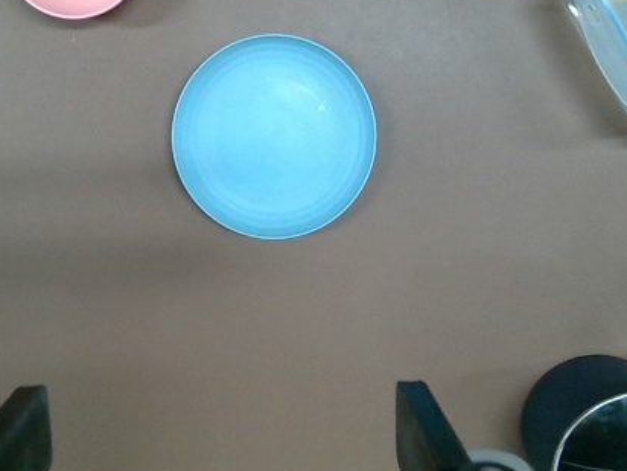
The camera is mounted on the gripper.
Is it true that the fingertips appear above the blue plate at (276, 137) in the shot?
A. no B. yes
A

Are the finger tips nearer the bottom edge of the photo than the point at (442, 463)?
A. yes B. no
B

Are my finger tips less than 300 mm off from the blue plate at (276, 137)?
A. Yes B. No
B

